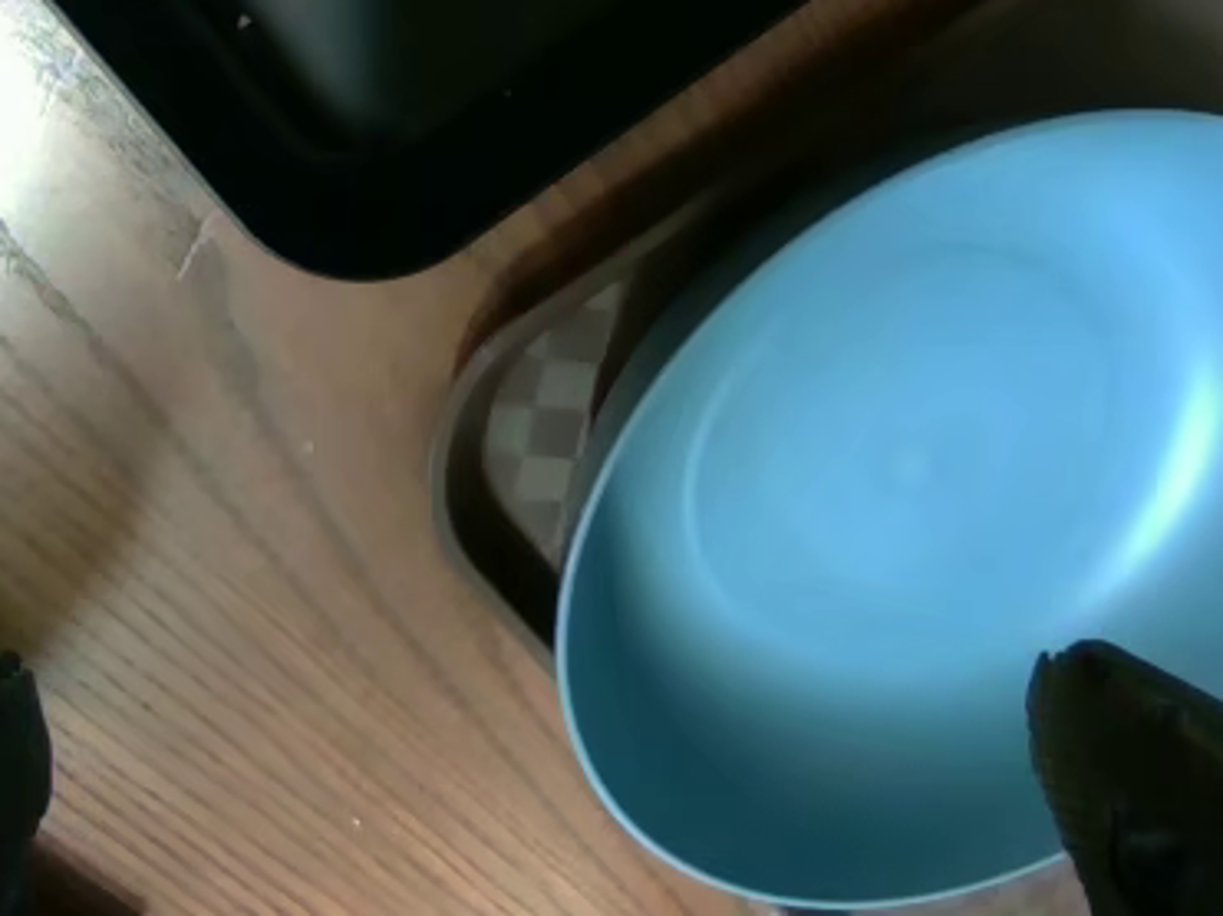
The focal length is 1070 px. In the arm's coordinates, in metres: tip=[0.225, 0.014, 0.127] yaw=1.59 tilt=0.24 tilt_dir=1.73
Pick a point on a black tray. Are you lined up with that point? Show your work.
Black tray: at (360, 172)
Spot straight below the gripper: (394, 291)
Gap right in the picture: about -0.002 m
Gap up in the picture: about 0.011 m
Picture right, in the arm's axes = (cos(yaw), sin(yaw)) = (cos(1.59), sin(1.59)) = (-0.019, 1.000)
Picture up, in the arm's axes = (-sin(yaw), cos(yaw)) = (-1.000, -0.019)
Move = gap right * picture right + gap up * picture up = -0.002 * (-0.019, 1.000) + 0.011 * (-1.000, -0.019) = (-0.011, -0.002) m
New position = tip + move = (0.225, 0.014) + (-0.011, -0.002) = (0.214, 0.012) m
Length of the move = sqrt((-0.011)^2 + (-0.002)^2) = 0.011 m
Lined up (within 0.02 m)? 0.011 < 0.02, so yes
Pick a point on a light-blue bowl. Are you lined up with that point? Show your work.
Light-blue bowl: at (1026, 426)
Spot straight below the gripper: (394, 291)
Gap right in the picture: about 0.161 m
Gap up in the picture: about -0.063 m
Picture right, in the arm's axes = (cos(yaw), sin(yaw)) = (cos(1.59), sin(1.59)) = (-0.019, 1.000)
Picture up, in the arm's axes = (-sin(yaw), cos(yaw)) = (-1.000, -0.019)
Move = gap right * picture right + gap up * picture up = 0.161 * (-0.019, 1.000) + (-0.063) * (-1.000, -0.019) = (0.060, 0.162) m
New position = tip + move = (0.225, 0.014) + (0.060, 0.162) = (0.285, 0.176) m
Length of the move = sqrt(0.060^2 + 0.162^2) = 0.173 m
Lined up (within 0.02 m)? 0.173 >= 0.02, so no
